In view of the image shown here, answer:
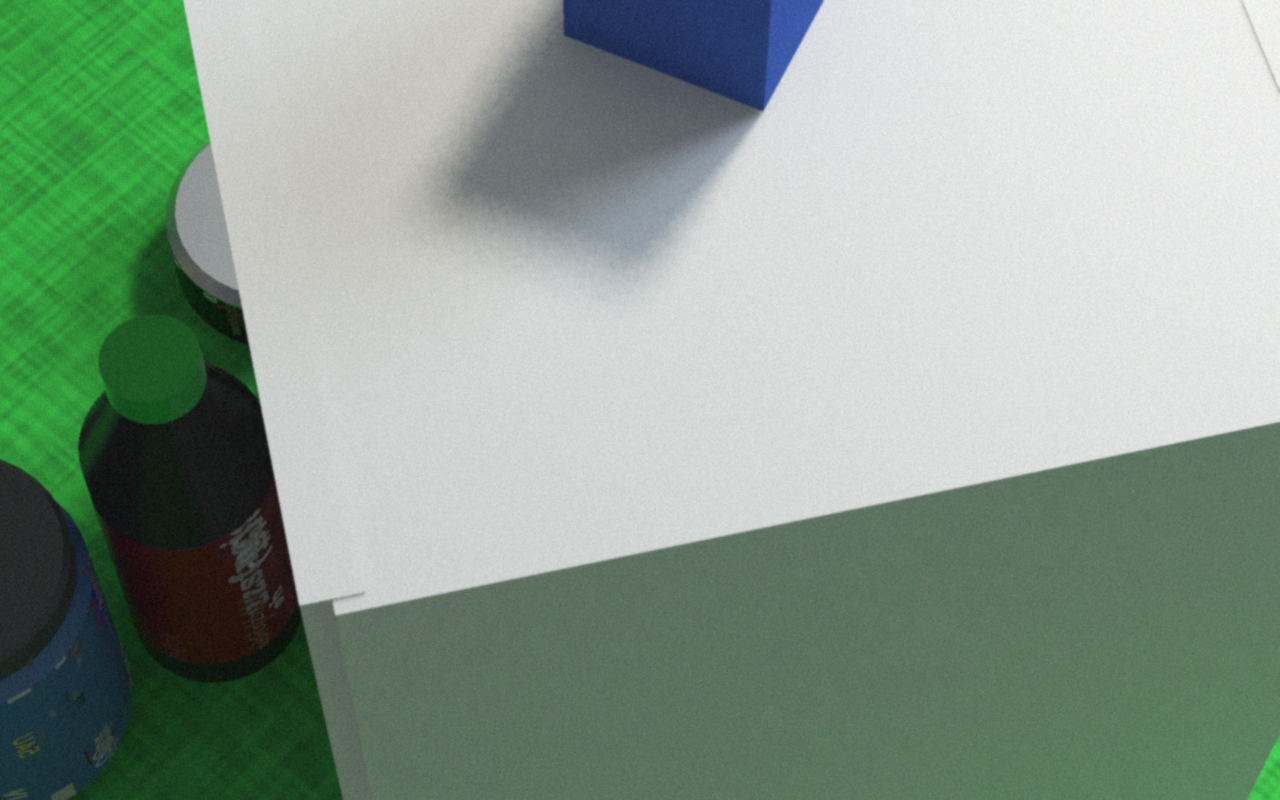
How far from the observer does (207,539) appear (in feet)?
2.93

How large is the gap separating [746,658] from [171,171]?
50.3cm

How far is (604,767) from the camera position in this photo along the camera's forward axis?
0.68 metres

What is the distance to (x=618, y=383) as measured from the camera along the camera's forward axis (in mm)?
606

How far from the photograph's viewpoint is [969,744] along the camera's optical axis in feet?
2.36

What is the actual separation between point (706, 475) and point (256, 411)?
12.86 inches

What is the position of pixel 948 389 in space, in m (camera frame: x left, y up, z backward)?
(-0.064, 0.002, -0.605)

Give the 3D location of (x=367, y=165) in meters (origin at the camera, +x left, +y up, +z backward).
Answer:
(0.060, 0.051, -0.633)

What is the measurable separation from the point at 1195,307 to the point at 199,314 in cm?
51.0

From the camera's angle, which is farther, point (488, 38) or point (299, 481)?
point (488, 38)

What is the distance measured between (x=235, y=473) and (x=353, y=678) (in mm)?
283

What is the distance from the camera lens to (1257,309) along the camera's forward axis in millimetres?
616

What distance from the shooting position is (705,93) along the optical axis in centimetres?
64.3

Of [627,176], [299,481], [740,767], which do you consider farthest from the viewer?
[740,767]

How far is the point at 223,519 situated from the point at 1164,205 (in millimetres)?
362

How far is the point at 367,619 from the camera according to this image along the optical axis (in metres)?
0.58

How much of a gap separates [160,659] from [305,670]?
0.160ft

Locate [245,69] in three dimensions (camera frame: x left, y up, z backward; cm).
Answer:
(8.8, 7.4, -64.5)

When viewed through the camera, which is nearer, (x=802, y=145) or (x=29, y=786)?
(x=802, y=145)

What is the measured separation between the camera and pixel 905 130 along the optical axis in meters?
0.64

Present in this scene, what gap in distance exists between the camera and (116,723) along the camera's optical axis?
952 millimetres

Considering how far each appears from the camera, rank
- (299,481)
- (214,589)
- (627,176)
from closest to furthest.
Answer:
1. (299,481)
2. (627,176)
3. (214,589)
